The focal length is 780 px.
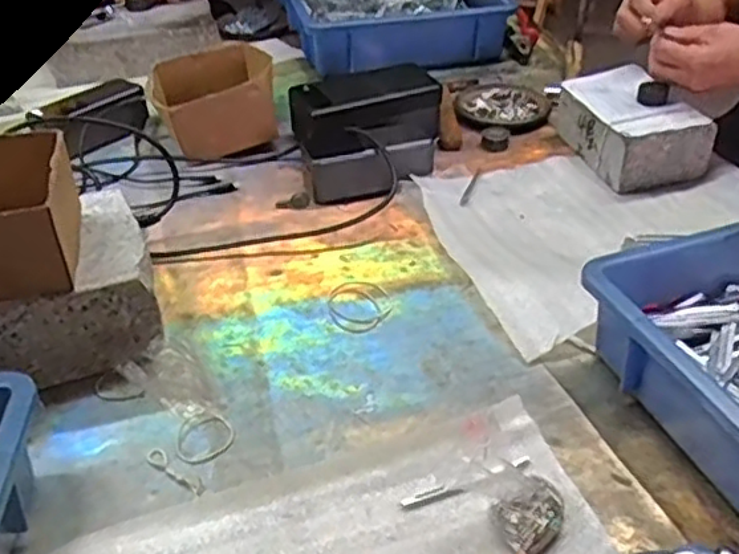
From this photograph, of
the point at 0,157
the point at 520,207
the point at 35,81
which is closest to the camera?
the point at 0,157

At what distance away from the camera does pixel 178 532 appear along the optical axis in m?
0.452

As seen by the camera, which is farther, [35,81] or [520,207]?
[35,81]

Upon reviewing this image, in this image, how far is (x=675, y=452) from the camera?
510mm

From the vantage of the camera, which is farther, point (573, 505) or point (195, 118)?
point (195, 118)

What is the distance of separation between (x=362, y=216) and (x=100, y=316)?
0.912ft

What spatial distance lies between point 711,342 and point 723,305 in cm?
3.9

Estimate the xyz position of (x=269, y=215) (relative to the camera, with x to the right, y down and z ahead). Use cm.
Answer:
(-9.5, -5.9, 74.3)

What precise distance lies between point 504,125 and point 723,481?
48.7cm

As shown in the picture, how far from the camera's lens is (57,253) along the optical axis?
1.679 feet

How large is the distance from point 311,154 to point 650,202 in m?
0.329

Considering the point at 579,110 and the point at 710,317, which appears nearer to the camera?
the point at 710,317

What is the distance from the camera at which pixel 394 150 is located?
0.745m

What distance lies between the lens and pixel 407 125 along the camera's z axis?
790mm

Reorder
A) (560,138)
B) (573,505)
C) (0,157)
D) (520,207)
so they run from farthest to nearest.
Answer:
(560,138), (520,207), (0,157), (573,505)

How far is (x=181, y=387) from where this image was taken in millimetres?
553

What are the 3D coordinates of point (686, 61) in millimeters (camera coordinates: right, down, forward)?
(300, -204, 737)

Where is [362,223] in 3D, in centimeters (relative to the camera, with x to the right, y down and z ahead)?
(-0.6, -5.1, 73.4)

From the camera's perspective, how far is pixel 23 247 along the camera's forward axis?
1.655 ft

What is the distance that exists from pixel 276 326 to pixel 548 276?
8.81 inches

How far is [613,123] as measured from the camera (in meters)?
0.756

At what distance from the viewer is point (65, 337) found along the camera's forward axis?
54.9 centimetres

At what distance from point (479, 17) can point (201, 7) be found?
1.232 feet
